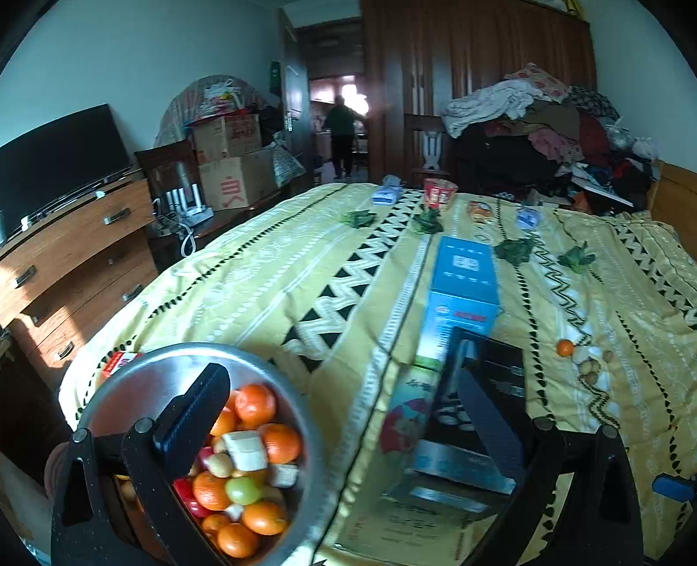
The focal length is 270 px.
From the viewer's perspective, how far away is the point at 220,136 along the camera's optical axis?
52.00 inches

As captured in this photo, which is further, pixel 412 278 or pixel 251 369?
pixel 412 278

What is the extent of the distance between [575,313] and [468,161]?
1198 millimetres

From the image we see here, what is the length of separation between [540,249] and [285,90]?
2.16m

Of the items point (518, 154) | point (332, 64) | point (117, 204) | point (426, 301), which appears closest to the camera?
point (426, 301)

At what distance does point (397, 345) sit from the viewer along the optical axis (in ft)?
1.33

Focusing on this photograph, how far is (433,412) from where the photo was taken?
0.19m

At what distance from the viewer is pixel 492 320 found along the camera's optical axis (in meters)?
0.27

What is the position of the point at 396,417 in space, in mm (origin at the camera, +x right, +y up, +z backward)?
(52, -144, -265)

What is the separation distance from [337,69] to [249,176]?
8.095 ft

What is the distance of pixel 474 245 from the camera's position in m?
0.39

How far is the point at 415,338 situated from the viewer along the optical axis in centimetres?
41.9

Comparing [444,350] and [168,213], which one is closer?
[444,350]

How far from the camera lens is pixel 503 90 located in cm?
108.0

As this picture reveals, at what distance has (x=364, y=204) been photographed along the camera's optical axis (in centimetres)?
101.6

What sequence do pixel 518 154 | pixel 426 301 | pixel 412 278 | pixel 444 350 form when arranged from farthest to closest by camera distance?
pixel 518 154 > pixel 412 278 > pixel 426 301 > pixel 444 350

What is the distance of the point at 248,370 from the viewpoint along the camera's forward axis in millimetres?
281

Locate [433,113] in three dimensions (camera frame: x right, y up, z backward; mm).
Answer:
(613, 1225, -1635)

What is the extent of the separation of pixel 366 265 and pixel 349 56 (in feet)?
11.34

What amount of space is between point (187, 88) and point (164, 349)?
1887 mm

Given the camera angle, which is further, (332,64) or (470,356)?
(332,64)

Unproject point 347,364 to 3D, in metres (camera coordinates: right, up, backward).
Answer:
(-0.002, -0.114, -0.371)

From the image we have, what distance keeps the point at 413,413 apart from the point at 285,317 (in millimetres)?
277
